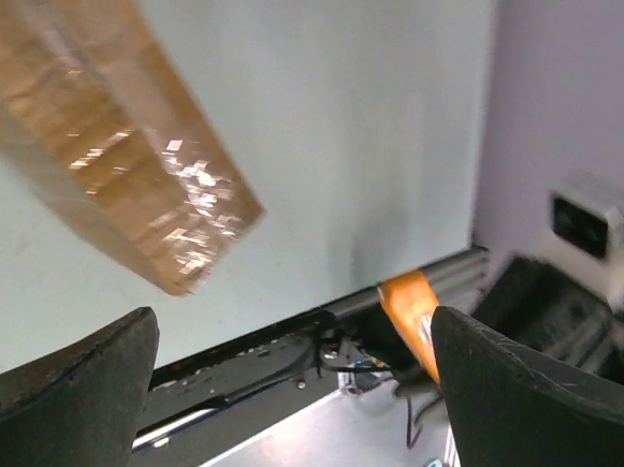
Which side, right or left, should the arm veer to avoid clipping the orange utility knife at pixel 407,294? Left.
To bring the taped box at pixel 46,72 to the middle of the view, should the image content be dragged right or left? Right.
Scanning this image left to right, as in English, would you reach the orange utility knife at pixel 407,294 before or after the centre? After.
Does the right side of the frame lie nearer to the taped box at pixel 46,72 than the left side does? No.
